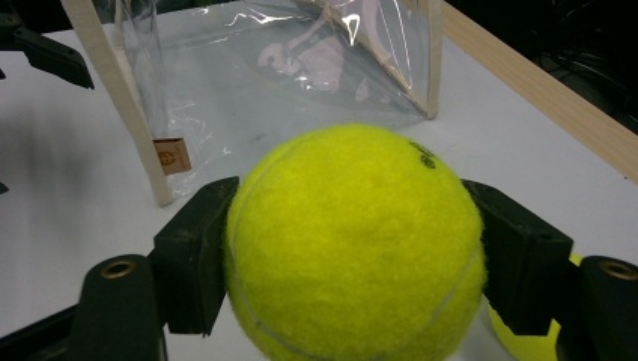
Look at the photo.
Q1. Which half of the photo, right or left, would you crop off to get rid of the small brown tag at (169, 146)?
A1. Left

Q2. Which direction word would guide someone correctly about where the tennis ball at (355, 265) is relative to the small brown tag at (169, 146), left or right?
A2. Right

Q3. In a nearest-first ordering of the tennis ball at (355, 265) and the small brown tag at (169, 146) by distance from the camera, would placing the small brown tag at (169, 146) first be wrong or correct?
A3. Wrong

Q4. With focus locked on the tennis ball at (355, 265), does the small brown tag at (169, 146) sit behind the focus or in front of the focus?
A4. Behind the focus

